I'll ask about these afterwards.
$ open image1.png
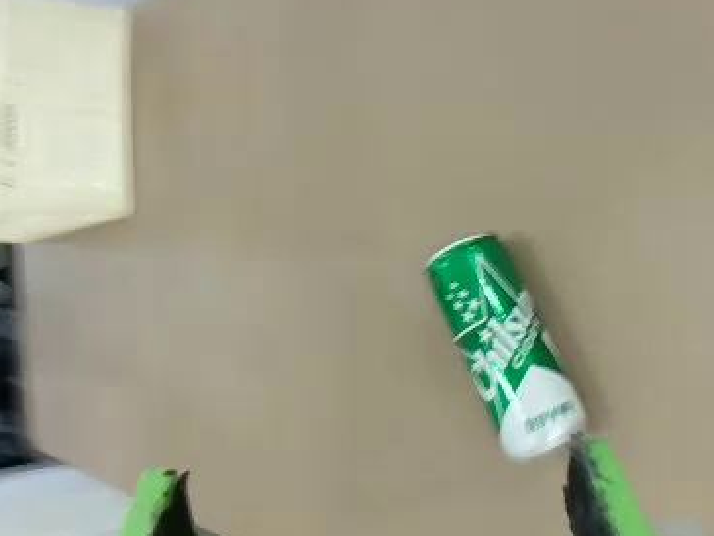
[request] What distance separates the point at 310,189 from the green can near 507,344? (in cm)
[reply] 24.4
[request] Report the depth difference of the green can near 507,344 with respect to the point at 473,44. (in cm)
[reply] -6.5
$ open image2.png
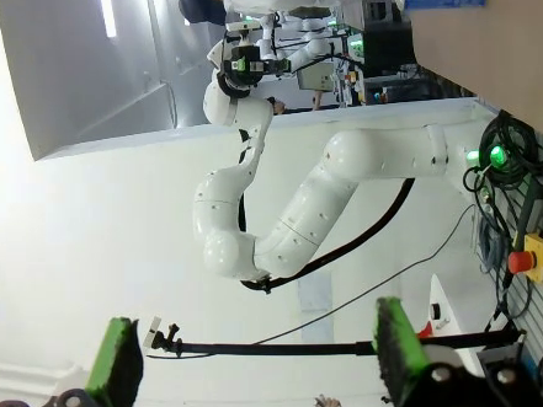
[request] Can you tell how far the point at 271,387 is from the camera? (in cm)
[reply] 267.6
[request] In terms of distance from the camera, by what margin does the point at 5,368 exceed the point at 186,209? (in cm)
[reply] 43.8
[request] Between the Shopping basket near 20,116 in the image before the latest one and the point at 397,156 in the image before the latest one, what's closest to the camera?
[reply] point at 397,156 in the image before the latest one
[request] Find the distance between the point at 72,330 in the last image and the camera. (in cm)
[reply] 235.2
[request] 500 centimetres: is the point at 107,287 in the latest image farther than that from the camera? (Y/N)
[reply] N
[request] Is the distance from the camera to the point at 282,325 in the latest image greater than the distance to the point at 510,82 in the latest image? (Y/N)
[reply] Y
